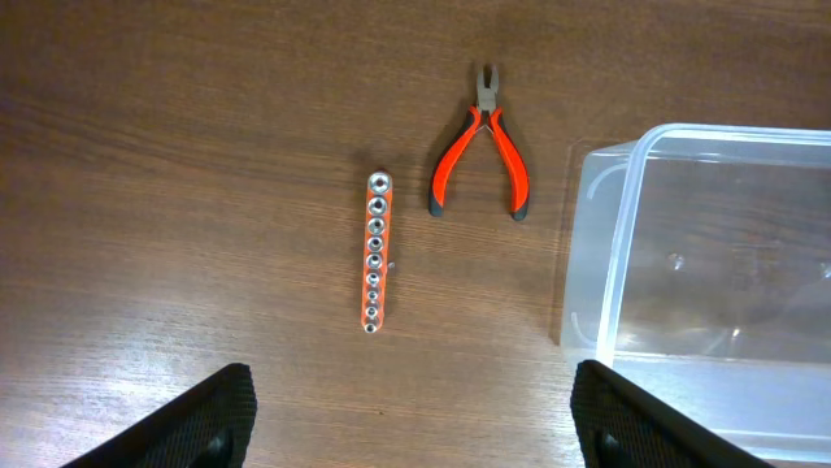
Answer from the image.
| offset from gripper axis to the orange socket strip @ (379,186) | 2.6 cm left; 2.8 cm down |
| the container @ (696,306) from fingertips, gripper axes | 22.4 cm right; 12.6 cm down; 20.5 cm forward |
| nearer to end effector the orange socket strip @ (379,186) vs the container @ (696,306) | orange socket strip |
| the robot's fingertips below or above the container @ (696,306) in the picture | below |
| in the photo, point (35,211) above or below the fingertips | above |
